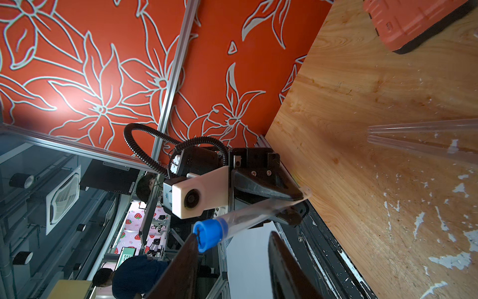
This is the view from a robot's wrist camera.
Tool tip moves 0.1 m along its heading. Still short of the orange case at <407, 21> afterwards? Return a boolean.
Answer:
True
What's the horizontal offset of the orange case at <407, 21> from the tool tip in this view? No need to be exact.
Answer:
Right 0.29 m.
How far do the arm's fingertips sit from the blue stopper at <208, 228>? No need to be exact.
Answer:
Around 0.02 m.
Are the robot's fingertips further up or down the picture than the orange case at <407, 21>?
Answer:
Down.
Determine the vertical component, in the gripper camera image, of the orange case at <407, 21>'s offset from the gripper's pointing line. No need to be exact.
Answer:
Up 0.14 m.
